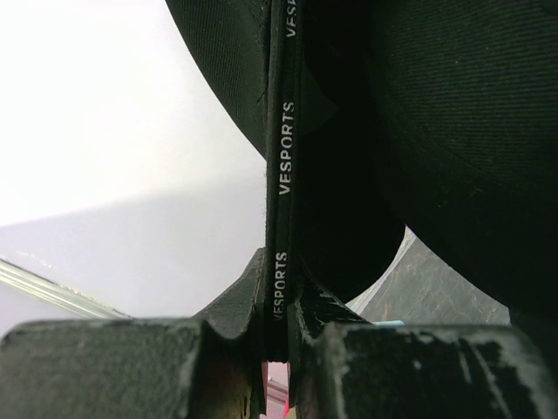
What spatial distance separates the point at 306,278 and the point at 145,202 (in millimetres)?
602

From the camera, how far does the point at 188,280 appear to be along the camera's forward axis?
28.03 inches

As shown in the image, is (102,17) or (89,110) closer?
(102,17)

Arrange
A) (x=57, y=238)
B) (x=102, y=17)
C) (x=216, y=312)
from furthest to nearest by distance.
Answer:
(x=57, y=238), (x=102, y=17), (x=216, y=312)

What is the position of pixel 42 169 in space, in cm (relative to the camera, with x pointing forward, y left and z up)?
(64.4, 46.4, 7.5)

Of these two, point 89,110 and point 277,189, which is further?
point 89,110

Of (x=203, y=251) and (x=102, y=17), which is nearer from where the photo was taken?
(x=102, y=17)

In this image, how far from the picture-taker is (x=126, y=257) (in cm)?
71.5

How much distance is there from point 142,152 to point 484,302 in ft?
1.80

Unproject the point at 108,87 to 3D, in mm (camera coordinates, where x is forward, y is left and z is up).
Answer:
(542, 282, 194)

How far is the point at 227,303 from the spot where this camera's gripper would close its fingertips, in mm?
66

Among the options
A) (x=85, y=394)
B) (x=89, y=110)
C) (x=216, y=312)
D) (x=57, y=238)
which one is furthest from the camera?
(x=57, y=238)

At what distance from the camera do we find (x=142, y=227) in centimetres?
66.9

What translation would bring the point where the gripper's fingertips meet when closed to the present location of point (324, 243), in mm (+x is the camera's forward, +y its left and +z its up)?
(33, -24, 0)

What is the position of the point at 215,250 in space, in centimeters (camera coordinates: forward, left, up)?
(66.2, 13.3, -8.0)

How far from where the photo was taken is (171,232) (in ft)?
2.17

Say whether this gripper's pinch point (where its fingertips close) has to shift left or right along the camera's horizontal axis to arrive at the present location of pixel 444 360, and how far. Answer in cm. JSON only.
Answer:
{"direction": "right", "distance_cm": 1.7}

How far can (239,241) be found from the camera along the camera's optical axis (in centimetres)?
64.1

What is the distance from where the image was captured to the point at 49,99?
0.57 metres

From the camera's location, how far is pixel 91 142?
1.960ft

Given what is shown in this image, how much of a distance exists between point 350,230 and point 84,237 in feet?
2.29

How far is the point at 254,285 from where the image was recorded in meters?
0.10

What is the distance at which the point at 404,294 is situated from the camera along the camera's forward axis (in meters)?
0.51

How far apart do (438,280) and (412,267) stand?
81mm

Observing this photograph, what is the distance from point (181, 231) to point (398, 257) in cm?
40.3

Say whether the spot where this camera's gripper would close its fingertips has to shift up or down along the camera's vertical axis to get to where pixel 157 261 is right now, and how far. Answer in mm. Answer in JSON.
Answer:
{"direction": "down", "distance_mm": 90}

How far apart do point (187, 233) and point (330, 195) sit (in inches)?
20.62
